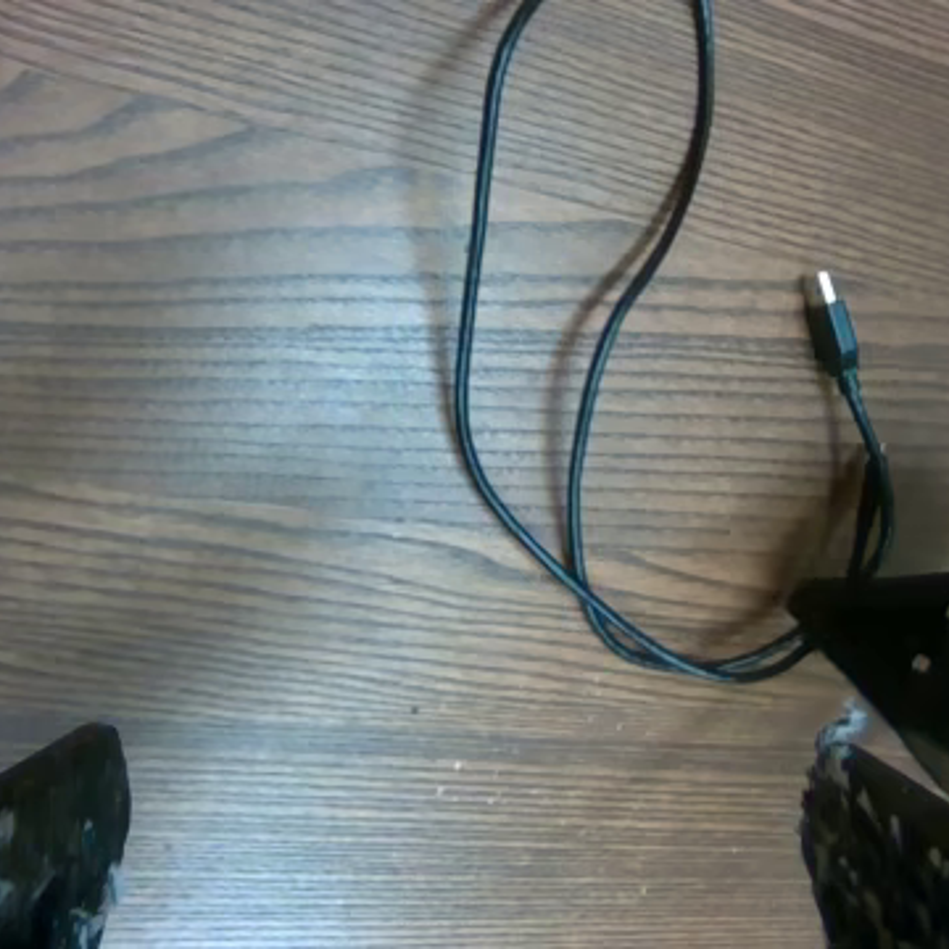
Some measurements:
Query: I need the distance between the fingertips and the plug at pixel (826, 307). [cm] No need to be exact.
Result: The gap is 29 centimeters.
